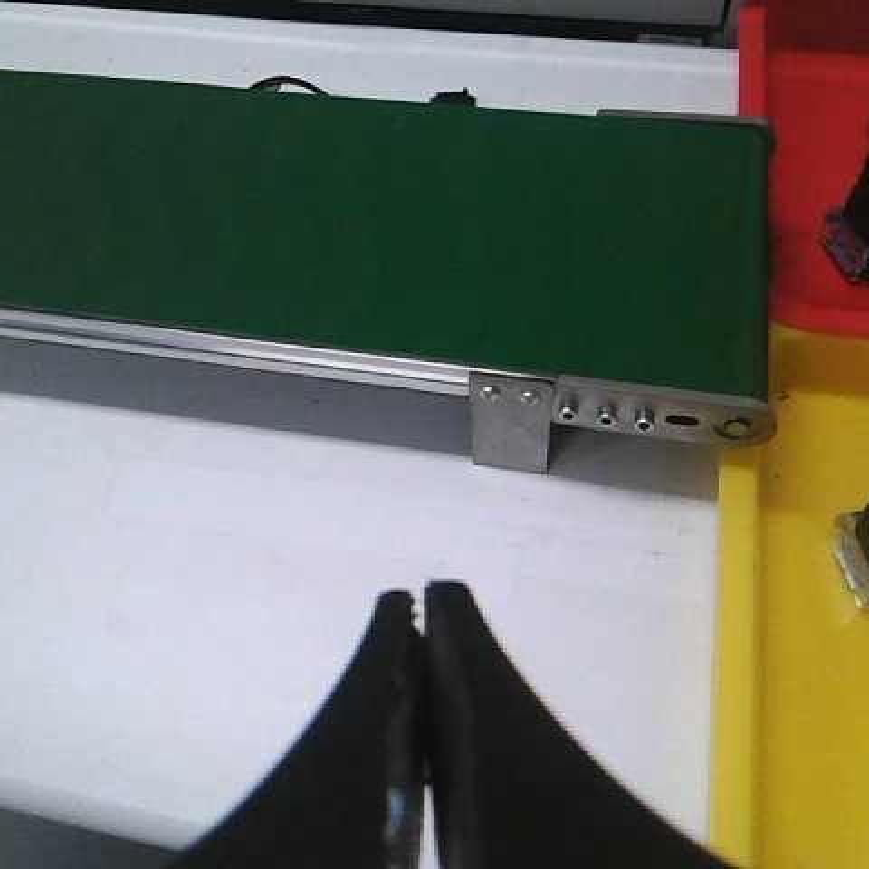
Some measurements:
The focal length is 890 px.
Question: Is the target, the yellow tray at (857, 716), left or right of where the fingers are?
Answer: Pretty sure it's right.

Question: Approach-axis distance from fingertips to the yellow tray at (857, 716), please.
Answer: Roughly 17.2 centimetres.

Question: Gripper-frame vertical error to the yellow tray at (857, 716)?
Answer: The gripper should go 14.7 centimetres down.

